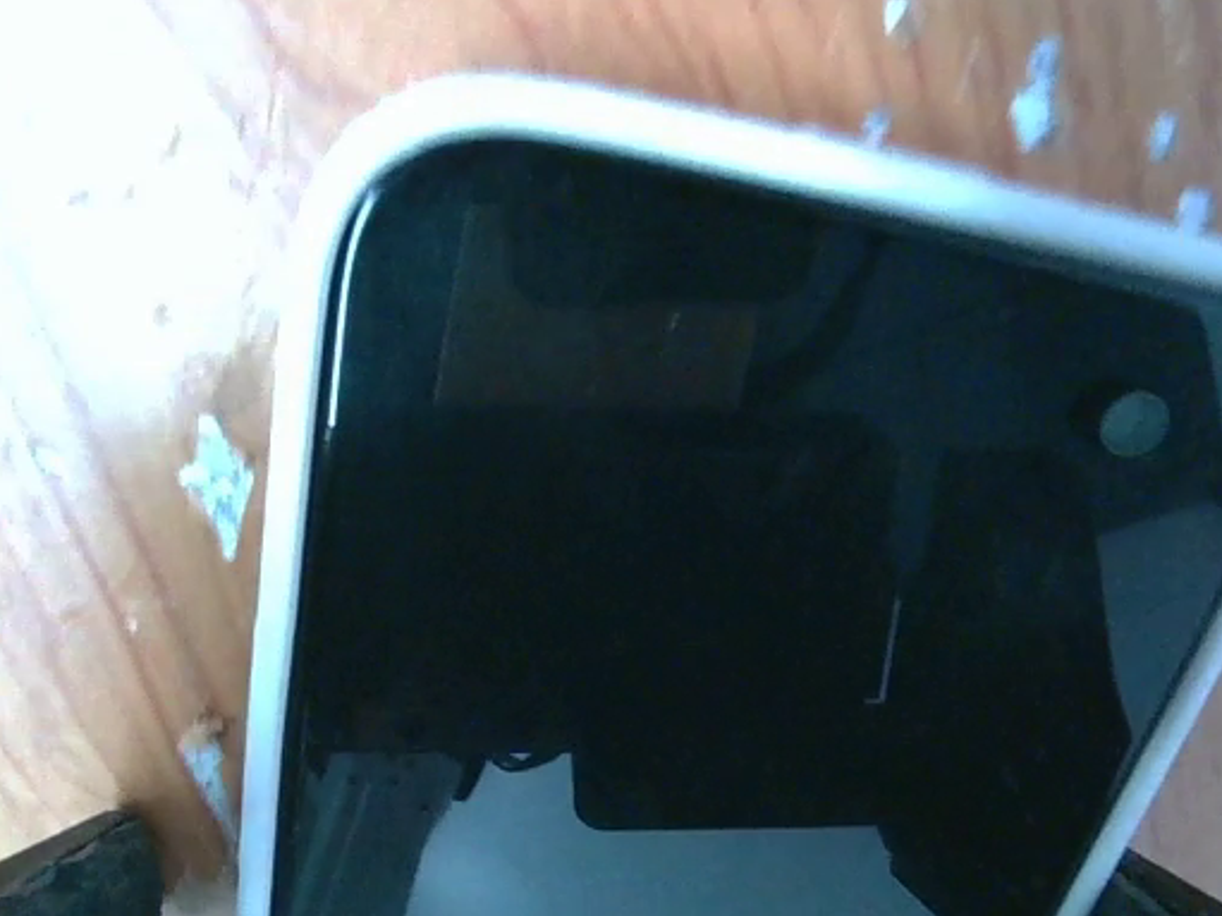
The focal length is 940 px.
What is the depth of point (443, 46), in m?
0.07
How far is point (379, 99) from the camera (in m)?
0.07
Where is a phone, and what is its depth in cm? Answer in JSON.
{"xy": [783, 515], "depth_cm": 7.3}
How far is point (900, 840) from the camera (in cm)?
8.2
